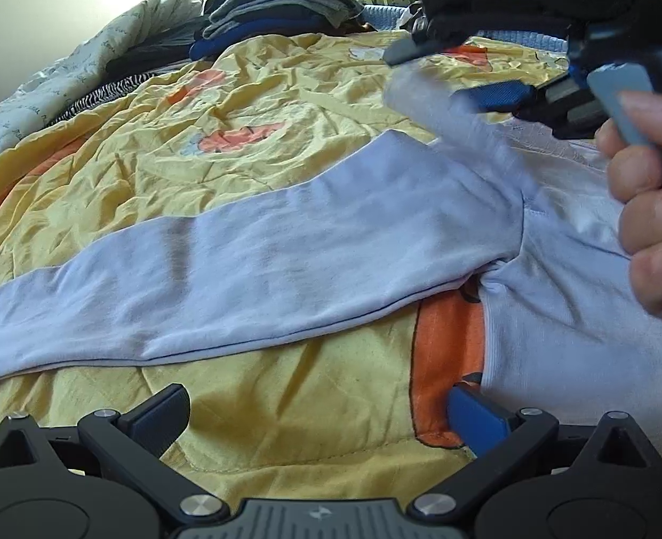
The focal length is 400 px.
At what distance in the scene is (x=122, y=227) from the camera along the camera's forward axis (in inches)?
9.86

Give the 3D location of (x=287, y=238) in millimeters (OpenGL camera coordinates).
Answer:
(-24, 17, -221)

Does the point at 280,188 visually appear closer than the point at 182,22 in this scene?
Yes

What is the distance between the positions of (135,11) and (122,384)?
1.061 meters

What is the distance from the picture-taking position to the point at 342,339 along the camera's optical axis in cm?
17.3

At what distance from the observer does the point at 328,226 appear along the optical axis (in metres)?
0.227

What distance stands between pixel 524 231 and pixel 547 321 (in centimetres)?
6.8

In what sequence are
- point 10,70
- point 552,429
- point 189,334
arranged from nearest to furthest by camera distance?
point 552,429 < point 189,334 < point 10,70

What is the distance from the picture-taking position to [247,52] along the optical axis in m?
0.521

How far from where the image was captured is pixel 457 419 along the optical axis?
12.5 cm

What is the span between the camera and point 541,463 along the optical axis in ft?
0.261

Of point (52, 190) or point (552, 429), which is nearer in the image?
point (552, 429)

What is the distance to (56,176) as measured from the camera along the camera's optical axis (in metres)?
0.358

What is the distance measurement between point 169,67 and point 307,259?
74.3cm

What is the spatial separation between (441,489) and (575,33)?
6.22 inches

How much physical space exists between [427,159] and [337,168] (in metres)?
0.058

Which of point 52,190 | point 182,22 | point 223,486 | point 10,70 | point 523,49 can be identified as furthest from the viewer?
point 10,70

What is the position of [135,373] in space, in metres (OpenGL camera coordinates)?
(-0.091, -0.047, -0.166)

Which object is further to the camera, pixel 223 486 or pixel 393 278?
pixel 393 278

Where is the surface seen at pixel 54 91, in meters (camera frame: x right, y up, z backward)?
(-0.602, 0.404, -0.659)

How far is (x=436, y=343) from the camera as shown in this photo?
0.544 ft

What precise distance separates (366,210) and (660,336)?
18.2 centimetres

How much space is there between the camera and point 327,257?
0.679 ft
